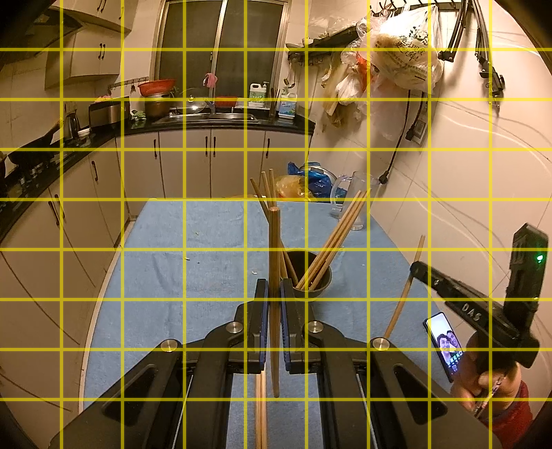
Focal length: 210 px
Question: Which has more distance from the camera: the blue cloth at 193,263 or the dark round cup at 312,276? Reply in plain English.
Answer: The blue cloth is farther.

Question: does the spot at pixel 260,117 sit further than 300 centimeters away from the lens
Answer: no

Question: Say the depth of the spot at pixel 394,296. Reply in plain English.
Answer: Its depth is about 39.2 centimeters.

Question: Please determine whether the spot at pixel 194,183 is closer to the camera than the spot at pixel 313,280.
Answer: no

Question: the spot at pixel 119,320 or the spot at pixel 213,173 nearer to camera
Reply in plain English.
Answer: Going with the spot at pixel 119,320.

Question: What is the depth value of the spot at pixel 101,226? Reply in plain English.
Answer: Roughly 102.1 centimeters.

